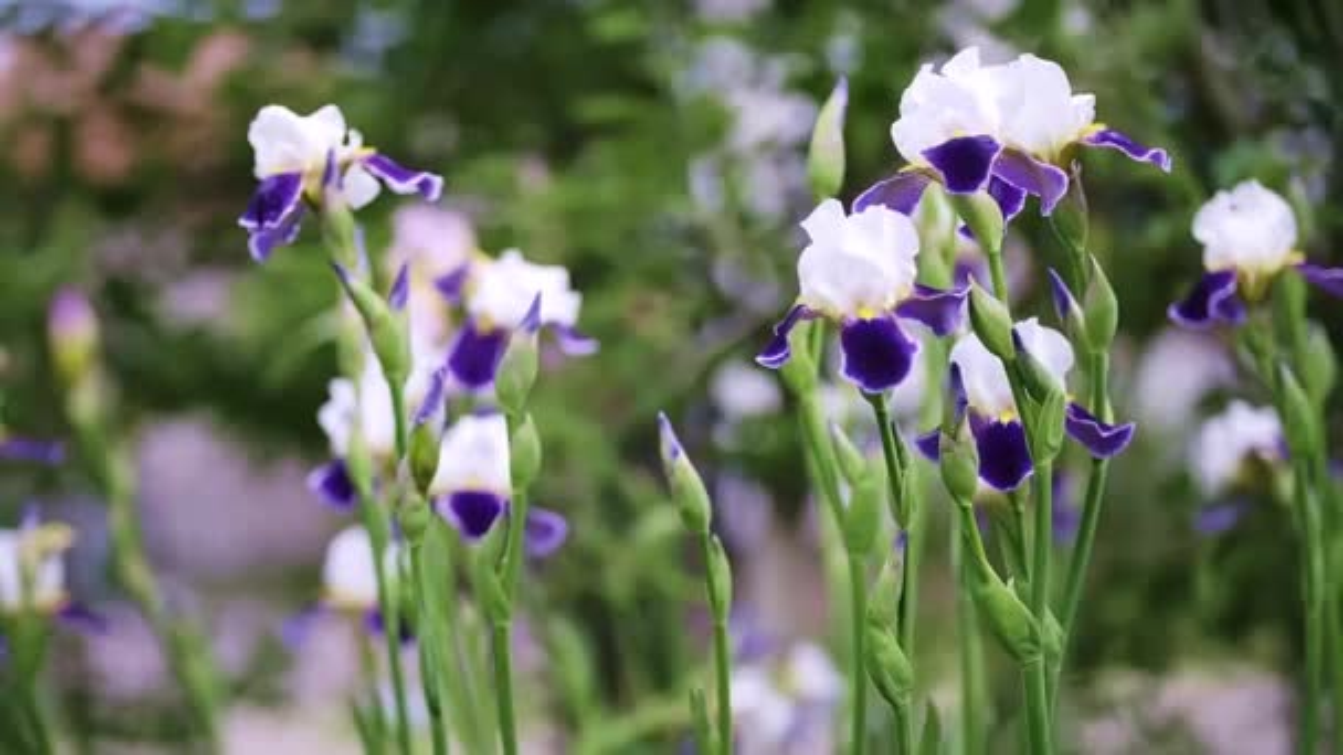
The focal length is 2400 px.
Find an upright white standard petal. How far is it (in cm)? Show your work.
Location: (855, 259)
Edges: (798, 283), (917, 235)
Size in pixels = sqrt((917 - 798)^2 + (283 - 235)^2) = 128 px
Physical size: about 5.1 cm
Distance = focal length * physical size / size in pixels = 2400 * 5.1 / 128 = 95.6 cm
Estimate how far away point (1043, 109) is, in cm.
95.6
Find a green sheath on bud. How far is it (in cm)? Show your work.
Location: (829, 144)
Edges: (820, 197), (840, 80)
Size in pixels = sqrt((840 - 820)^2 + (197 - 80)^2) = 119 px
Physical size: about 5.3 cm
Distance = focal length * physical size / size in pixels = 2400 * 5.3 / 119 = 106.9 cm
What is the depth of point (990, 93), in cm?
95.5
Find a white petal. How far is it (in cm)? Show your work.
Location: (1246, 230)
Edges: (1193, 226), (1295, 232)
Size in pixels = sqrt((1295 - 1193)^2 + (232 - 226)^2) = 102 px
Physical size: about 4.7 cm
Distance = focal length * physical size / size in pixels = 2400 * 4.7 / 102 = 110.6 cm
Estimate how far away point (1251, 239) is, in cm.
111.4
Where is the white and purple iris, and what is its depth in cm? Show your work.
Location: (995, 133)
Edges: (895, 142), (1162, 151)
Size in pixels = sqrt((1162 - 895)^2 + (151 - 142)^2) = 267 px
Physical size: about 10.7 cm
Distance = focal length * physical size / size in pixels = 2400 * 10.7 / 267 = 96.2 cm
